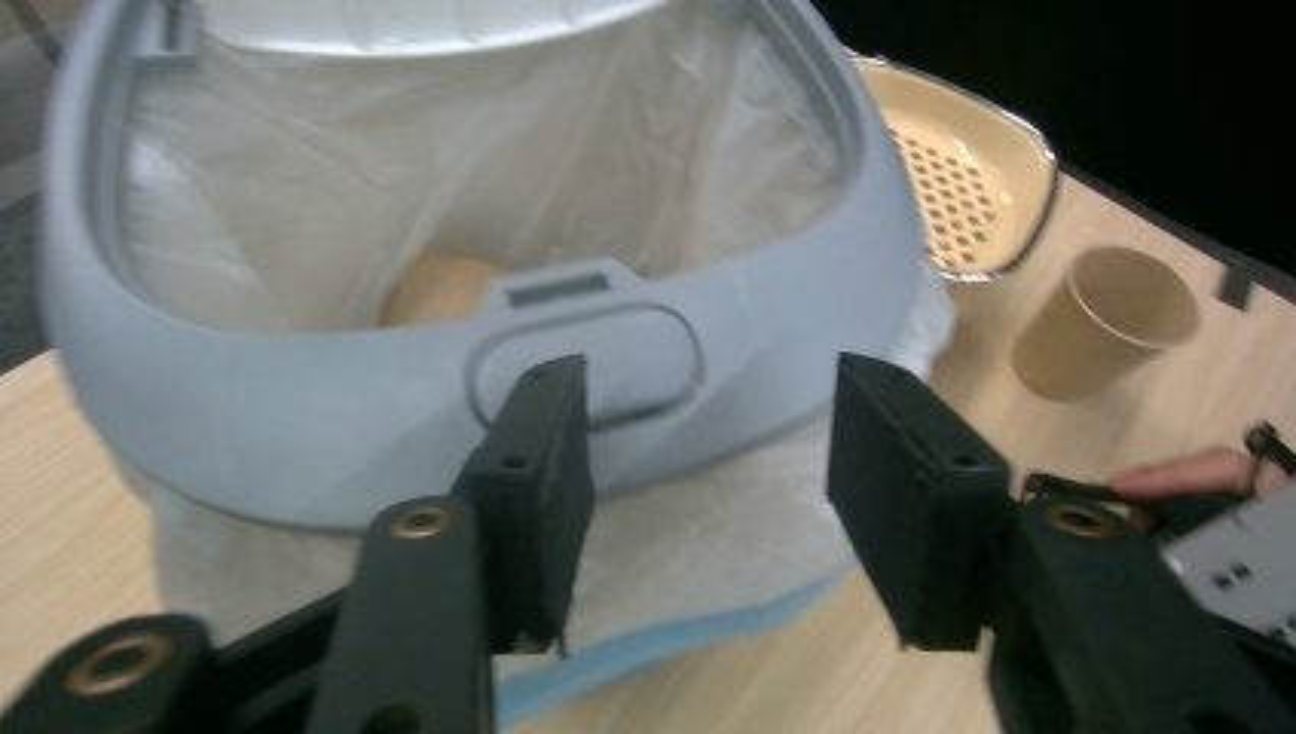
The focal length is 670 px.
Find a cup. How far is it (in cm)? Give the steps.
Location: (1083, 319)
Opposite edges: (1069, 270), (1125, 372)
Apparent size = √((1125 - 1069)² + (372 - 270)²) = 116 px
Actual size ≈ 6.6 cm
Depth = focal length × actual size / apparent size = 670 × 6.6 / 116 = 38.1 cm
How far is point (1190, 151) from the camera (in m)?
0.631
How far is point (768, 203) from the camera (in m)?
0.213
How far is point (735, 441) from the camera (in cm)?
12.2
